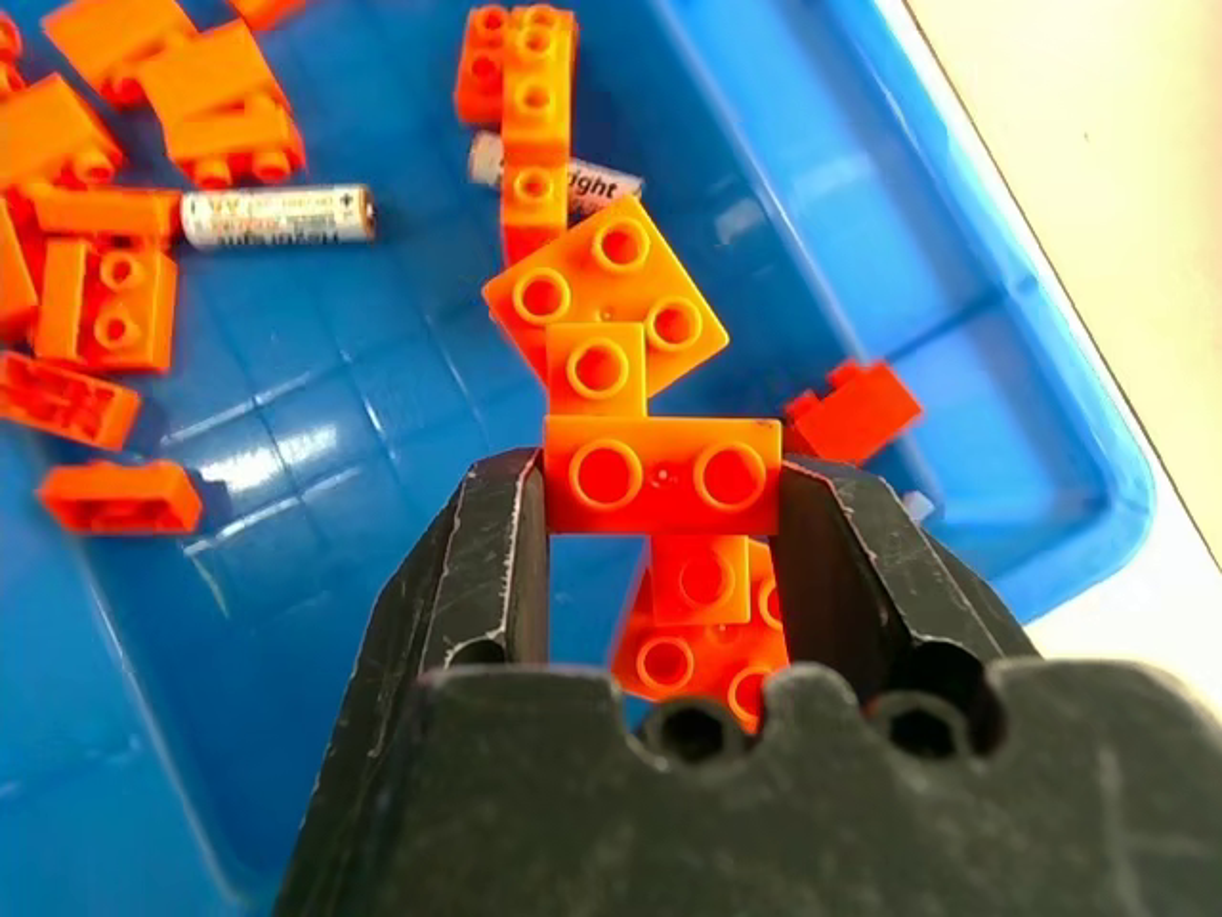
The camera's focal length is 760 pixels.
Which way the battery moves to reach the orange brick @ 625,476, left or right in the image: right.
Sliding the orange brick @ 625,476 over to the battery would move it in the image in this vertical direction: up.
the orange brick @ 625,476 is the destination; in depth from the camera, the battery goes closer
